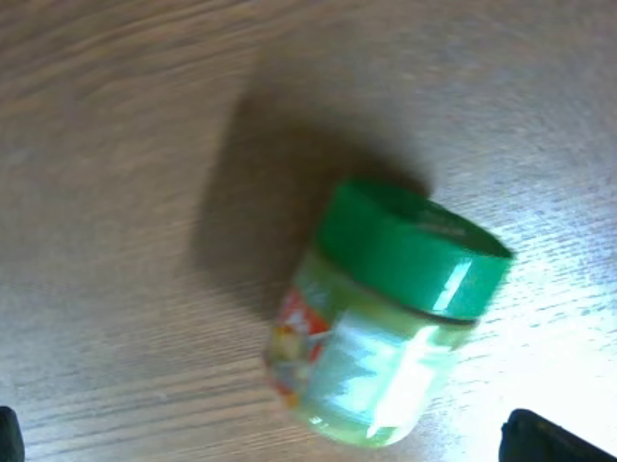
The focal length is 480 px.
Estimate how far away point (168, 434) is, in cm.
25.3
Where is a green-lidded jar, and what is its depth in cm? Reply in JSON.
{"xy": [401, 272], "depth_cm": 14.4}
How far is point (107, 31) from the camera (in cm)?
17.3
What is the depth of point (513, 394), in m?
0.243
